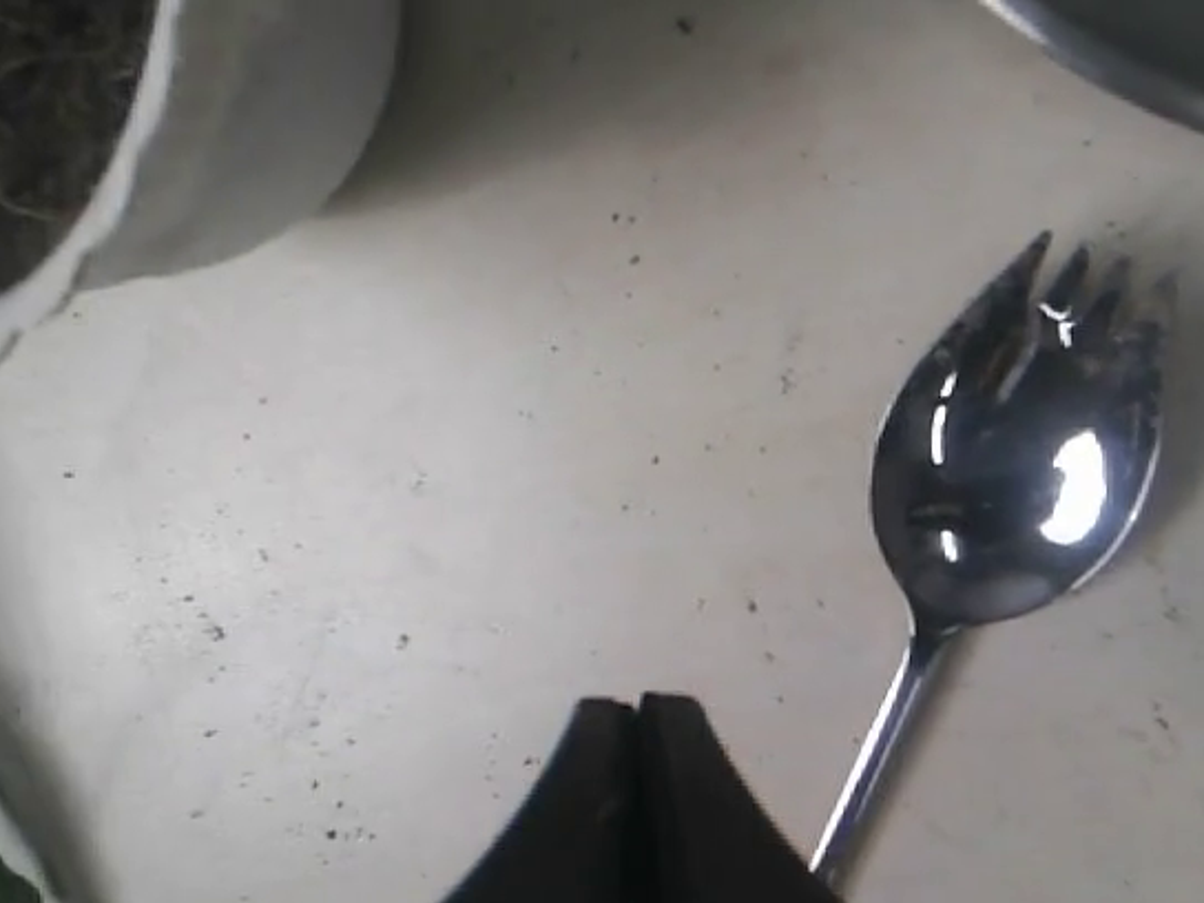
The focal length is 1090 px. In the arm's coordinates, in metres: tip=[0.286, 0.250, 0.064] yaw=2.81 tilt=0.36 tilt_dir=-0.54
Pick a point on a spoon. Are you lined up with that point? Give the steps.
Spoon: at (1016, 443)
Going straight down, the gripper lands at: (789, 554)
Gap right in the image ≈ 0.035 m
Gap up in the image ≈ 0.028 m
Image right, in the arm's axes = (cos(yaw), sin(yaw)) = (cos(2.81), sin(2.81)) = (-0.946, 0.326)
Image up, in the arm's axes = (-sin(yaw), cos(yaw)) = (-0.326, -0.946)
Move = gap right · image right + gap up · image up = 0.035 · (-0.946, 0.326) + 0.028 · (-0.326, -0.946) = (-0.042, -0.015) m
Goal = tip + move = (0.286, 0.250) + (-0.042, -0.015) = (0.244, 0.235) m
Distance to move = √((-0.042)² + (-0.015)²) = 0.045 m
Lined up (within 0.02 m)? 0.045 ≥ 0.02, so no
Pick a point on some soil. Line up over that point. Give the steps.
Soil: at (38, 76)
Going straight down, the gripper lands at: (789, 554)
Gap right in the image ≈ -0.096 m
Gap up in the image ≈ 0.074 m
Image right, in the arm's axes = (cos(yaw), sin(yaw)) = (cos(2.81), sin(2.81)) = (-0.946, 0.326)
Image up, in the arm's axes = (-sin(yaw), cos(yaw)) = (-0.326, -0.946)
Move = gap right · image right + gap up · image up = -0.096 · (-0.946, 0.326) + 0.074 · (-0.326, -0.946) = (0.067, -0.101) m
Goal = tip + move = (0.286, 0.250) + (0.067, -0.101) = (0.353, 0.149) m
Distance to move = √(0.067² + (-0.101)²) = 0.121 m
Already lined up (within 0.02 m)? 0.121 ≥ 0.02, so no
